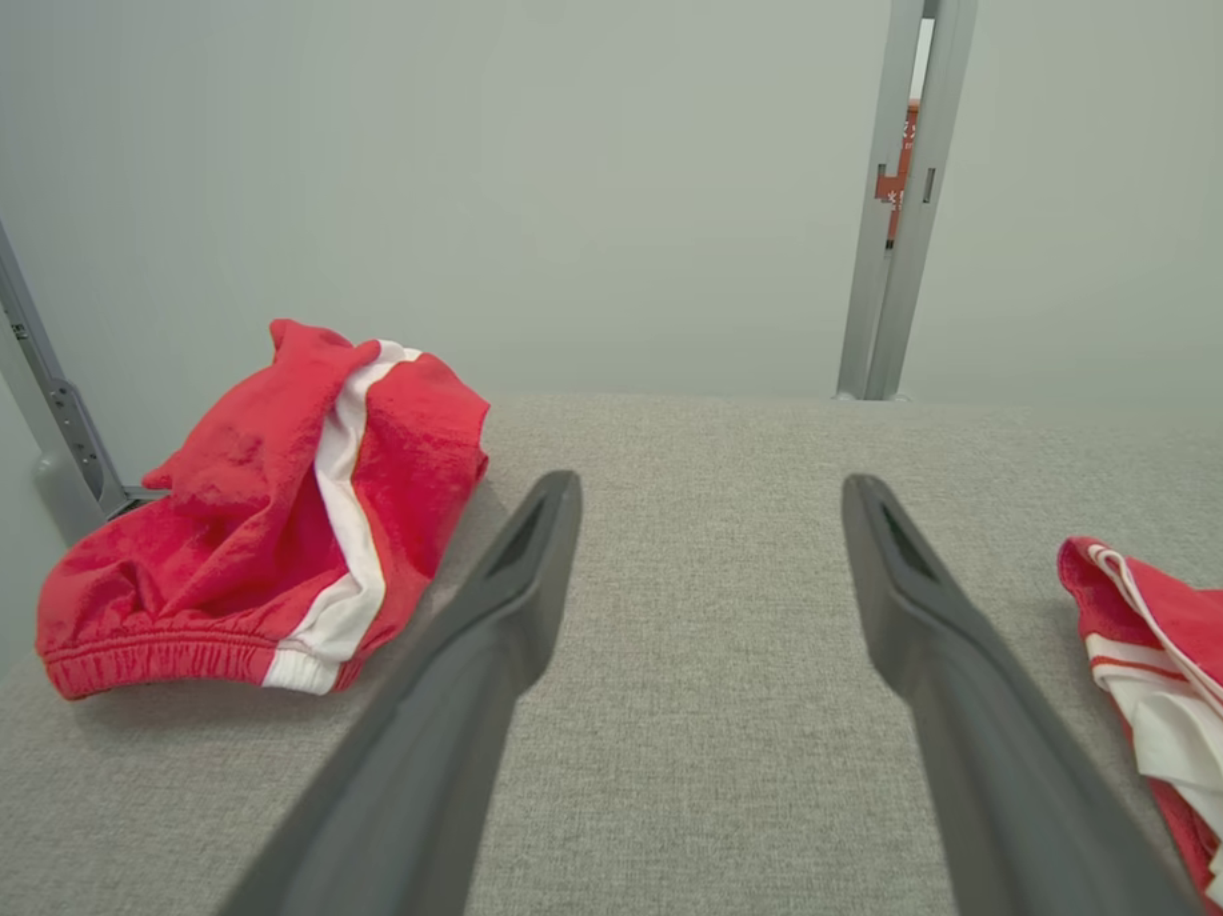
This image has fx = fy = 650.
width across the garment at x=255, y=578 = 16.4 cm
